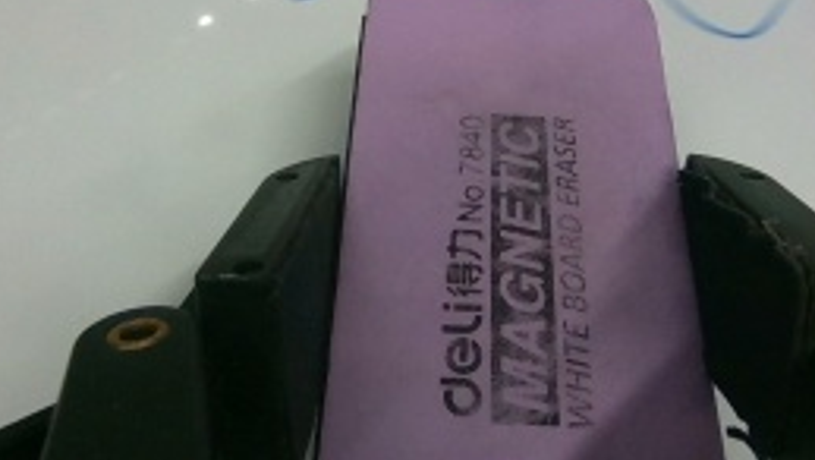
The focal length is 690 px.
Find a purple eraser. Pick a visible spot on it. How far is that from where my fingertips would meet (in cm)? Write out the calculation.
Where the fingertips would meet: at (505, 231), depth ≈ 11.4 cm
Purple eraser: at (517, 448), depth ≈ 7.5 cm
Ahead = object depth − fingertip depth = 7.5 − 11.4 = -3.9 cm
Right of the fingertips ≈ -0.2 cm
Down from the fingertips ≈ 2.1 cm
Distance = √(ahead² + right² + down²) = √((-3.9)² + (-0.2)² + 2.1²) = 4.4 cm
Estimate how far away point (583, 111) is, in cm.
9.7
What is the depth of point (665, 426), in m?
0.077
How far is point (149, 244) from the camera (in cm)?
12.4
